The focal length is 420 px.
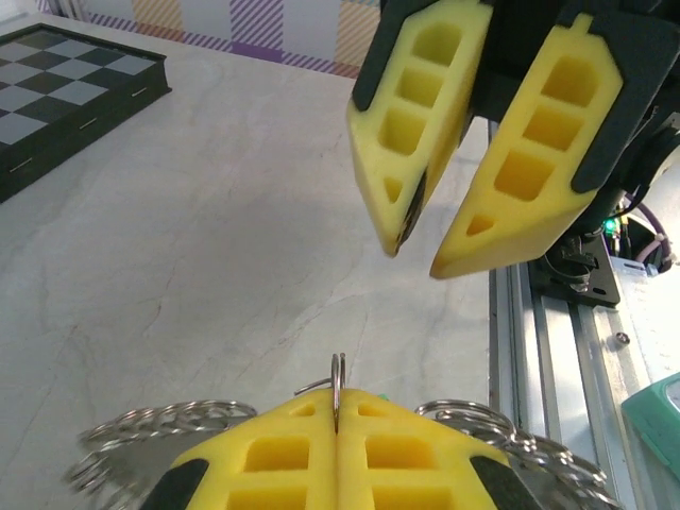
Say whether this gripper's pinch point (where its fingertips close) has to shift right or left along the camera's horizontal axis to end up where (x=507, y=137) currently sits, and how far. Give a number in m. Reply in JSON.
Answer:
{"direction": "right", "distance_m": 0.040}

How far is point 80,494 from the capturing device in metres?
0.21

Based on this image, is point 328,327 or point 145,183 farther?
point 145,183

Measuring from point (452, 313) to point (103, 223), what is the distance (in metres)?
0.29

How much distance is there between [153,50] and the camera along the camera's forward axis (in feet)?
1.96

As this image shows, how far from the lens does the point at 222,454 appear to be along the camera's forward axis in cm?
6.5

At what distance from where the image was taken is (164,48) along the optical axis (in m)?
0.61

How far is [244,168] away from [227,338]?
0.20 meters

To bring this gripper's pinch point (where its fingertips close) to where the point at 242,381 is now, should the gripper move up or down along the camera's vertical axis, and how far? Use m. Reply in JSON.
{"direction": "down", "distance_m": 0.045}

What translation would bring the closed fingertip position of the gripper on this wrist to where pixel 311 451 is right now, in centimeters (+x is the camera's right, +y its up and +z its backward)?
(-0.4, 0.4, 2.6)

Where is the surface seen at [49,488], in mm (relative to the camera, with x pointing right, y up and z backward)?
(-147, -120, -214)

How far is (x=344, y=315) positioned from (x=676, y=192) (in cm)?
43.9

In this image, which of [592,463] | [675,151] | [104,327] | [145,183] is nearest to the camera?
[592,463]

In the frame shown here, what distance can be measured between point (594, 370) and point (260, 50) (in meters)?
0.65

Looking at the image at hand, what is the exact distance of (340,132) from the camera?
490 mm

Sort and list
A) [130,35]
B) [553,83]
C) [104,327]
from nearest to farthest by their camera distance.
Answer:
[553,83] < [104,327] < [130,35]

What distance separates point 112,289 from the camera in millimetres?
303

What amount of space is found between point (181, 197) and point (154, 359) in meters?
0.17

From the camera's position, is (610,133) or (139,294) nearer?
(610,133)

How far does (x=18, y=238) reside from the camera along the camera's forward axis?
0.33 metres

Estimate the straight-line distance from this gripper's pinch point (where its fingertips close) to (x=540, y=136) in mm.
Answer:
80

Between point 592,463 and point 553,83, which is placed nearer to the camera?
point 553,83

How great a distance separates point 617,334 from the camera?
12.58 inches

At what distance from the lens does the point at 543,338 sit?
1.031 ft

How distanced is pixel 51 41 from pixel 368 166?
55.9cm

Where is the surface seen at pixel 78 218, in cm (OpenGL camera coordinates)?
(-21.6, 3.2, -34.9)

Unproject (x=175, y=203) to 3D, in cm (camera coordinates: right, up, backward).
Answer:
(-14.2, 4.8, -37.5)
